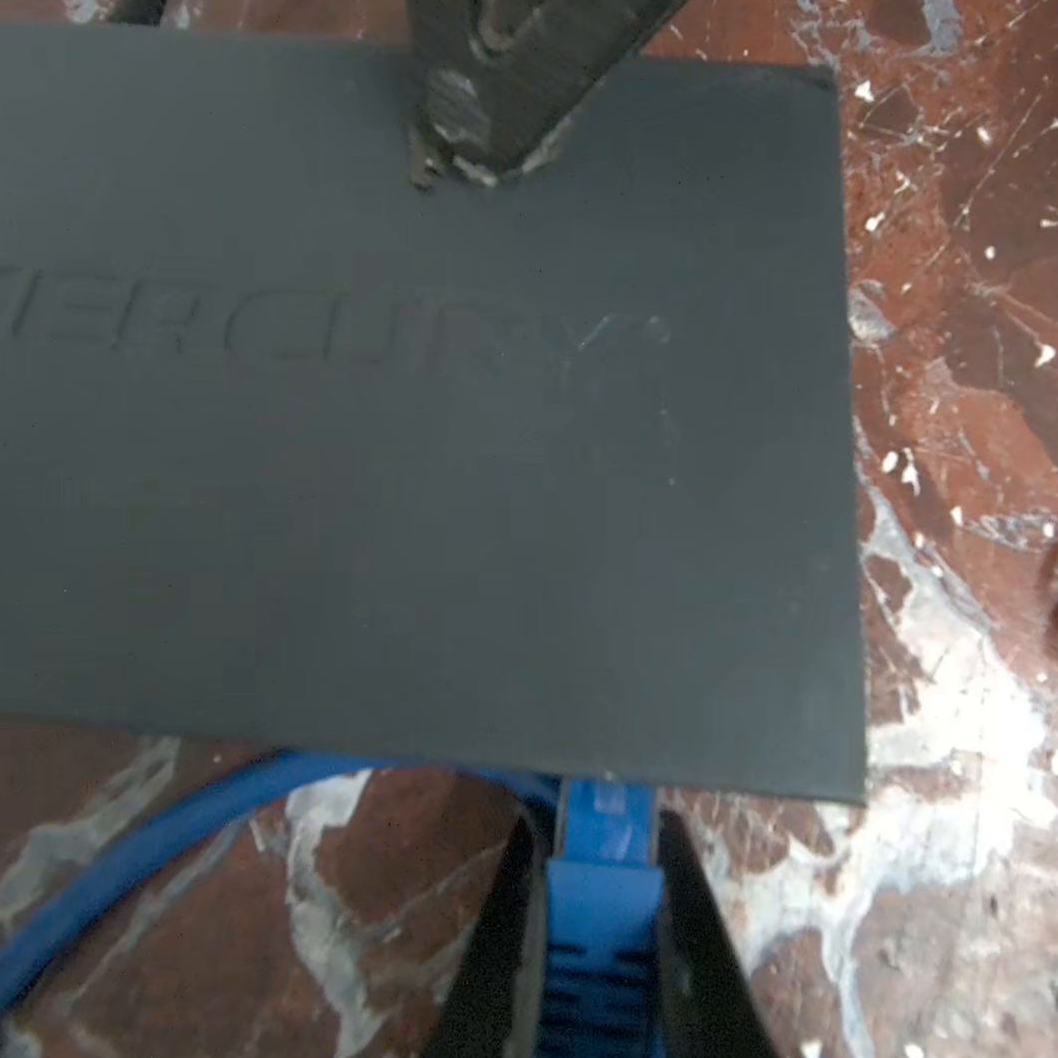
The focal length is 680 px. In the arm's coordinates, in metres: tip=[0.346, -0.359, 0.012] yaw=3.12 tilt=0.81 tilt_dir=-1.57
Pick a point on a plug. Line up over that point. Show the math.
Plug: at (599, 907)
Where the gripper would land: (598, 848)
Gap right in the picture ~ 0.001 m
Gap up in the picture ~ -0.002 m
Picture right, in the arm's axes = (cos(yaw), sin(yaw)) = (cos(3.12), sin(3.12)) = (-1.000, 0.022)
Picture up, in the arm's axes = (-sin(yaw), cos(yaw)) = (-0.022, -1.000)
Move = gap right * picture right + gap up * picture up = 0.001 * (-1.000, 0.022) + (-0.002) * (-0.022, -1.000) = (-0.001, 0.002) m
New position = tip + move = (0.346, -0.359) + (-0.001, 0.002) = (0.345, -0.357) m
Distance to move = sqrt((-0.001)**2 + 0.002**2) = 0.002 m
Lined up before moving (within 0.02 m)? 0.002 < 0.02, so yes
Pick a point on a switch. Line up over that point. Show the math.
Switch: at (271, 407)
Where the gripper would land: (598, 848)
Gap right in the picture ~ -0.044 m
Gap up in the picture ~ 0.055 m
Picture right, in the arm's axes = (cos(yaw), sin(yaw)) = (cos(3.12), sin(3.12)) = (-1.000, 0.022)
Picture up, in the arm's axes = (-sin(yaw), cos(yaw)) = (-0.022, -1.000)
Move = gap right * picture right + gap up * picture up = -0.044 * (-1.000, 0.022) + 0.055 * (-0.022, -1.000) = (0.043, -0.056) m
New position = tip + move = (0.346, -0.359) + (0.043, -0.056) = (0.389, -0.415) m
Distance to move = sqrt(0.043**2 + (-0.056)**2) = 0.071 m
Lined up before moving (within 0.02 m)? 0.071 >= 0.02, so no
